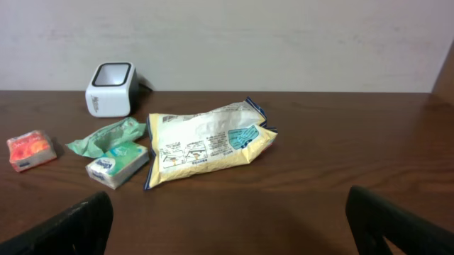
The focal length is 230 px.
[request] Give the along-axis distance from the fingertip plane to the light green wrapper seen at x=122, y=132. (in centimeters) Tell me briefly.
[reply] Around 28.0 centimetres forward.
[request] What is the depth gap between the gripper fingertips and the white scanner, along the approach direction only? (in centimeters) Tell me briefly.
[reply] Looks like 37.9 centimetres.
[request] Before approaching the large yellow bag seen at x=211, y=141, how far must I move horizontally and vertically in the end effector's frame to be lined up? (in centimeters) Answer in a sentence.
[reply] The alignment correction needed for the large yellow bag seen at x=211, y=141 in the gripper frame is 2.0 centimetres left and 8.6 centimetres down.
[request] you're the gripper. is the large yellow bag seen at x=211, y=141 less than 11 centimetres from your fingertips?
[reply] No.
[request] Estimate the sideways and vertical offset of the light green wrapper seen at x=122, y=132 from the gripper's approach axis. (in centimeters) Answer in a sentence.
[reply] Move the gripper 17.7 centimetres left and 10.0 centimetres down.
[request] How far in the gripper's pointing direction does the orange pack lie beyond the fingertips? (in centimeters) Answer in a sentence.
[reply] It's 22.3 centimetres.
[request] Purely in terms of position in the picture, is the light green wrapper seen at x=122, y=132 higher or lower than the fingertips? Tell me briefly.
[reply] The light green wrapper seen at x=122, y=132 is higher in the picture.
